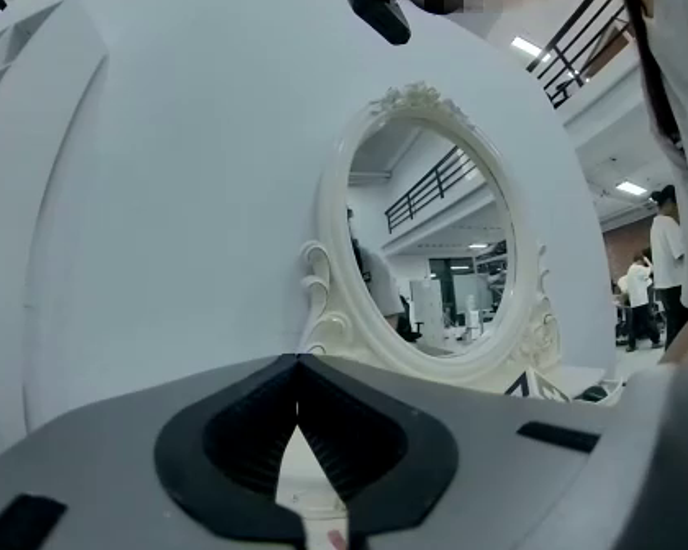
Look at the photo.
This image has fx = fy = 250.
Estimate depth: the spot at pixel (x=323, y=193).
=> Around 47.3 cm.
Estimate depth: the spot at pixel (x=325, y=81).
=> Around 53.8 cm.
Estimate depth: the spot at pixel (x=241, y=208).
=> Around 45.7 cm.
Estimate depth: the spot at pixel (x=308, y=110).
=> Around 51.6 cm.
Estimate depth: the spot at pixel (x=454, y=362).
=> Around 49.3 cm.
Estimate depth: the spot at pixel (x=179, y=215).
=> Around 42.3 cm.
